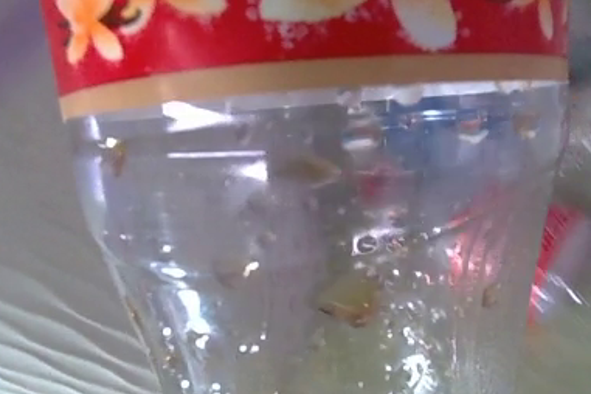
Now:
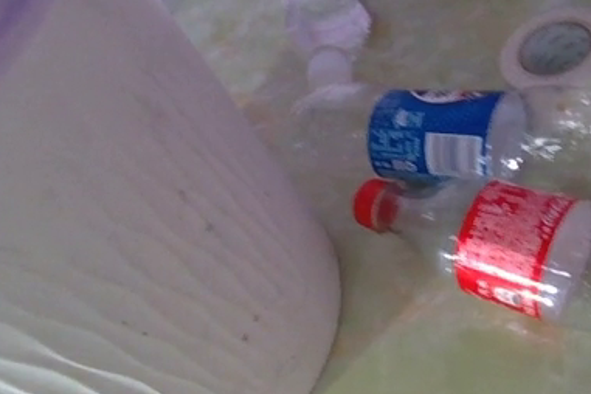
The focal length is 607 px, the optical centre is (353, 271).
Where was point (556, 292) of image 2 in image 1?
[546, 298]
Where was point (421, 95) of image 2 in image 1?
hidden
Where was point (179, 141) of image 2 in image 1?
hidden
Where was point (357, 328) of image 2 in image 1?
hidden
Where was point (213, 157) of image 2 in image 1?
hidden
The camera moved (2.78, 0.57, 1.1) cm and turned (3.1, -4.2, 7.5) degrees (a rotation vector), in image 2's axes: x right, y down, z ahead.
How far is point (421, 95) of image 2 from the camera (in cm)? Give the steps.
Match in image 1: hidden, so can't triangulate
Depth: about 35.4 cm
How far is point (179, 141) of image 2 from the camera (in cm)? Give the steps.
Match in image 1: hidden, so can't triangulate
Depth: about 24.4 cm
